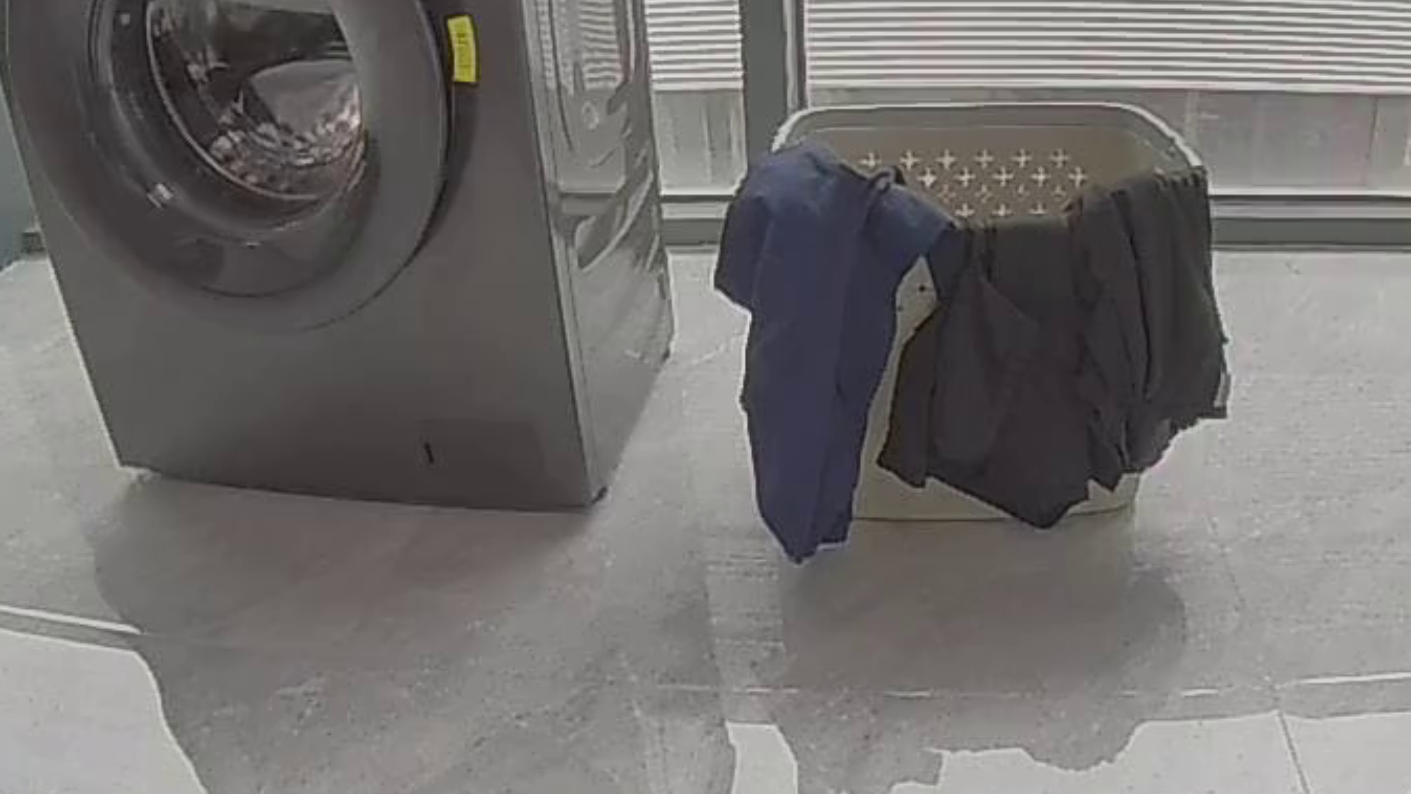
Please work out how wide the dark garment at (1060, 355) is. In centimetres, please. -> 27.8 cm.
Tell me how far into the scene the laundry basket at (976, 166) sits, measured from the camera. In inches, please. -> 45.0 in.
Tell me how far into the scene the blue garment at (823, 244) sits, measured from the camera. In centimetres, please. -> 87.7 cm.
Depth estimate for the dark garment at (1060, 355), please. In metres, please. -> 0.915 m.
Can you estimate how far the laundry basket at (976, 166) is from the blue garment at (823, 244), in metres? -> 0.325 m.
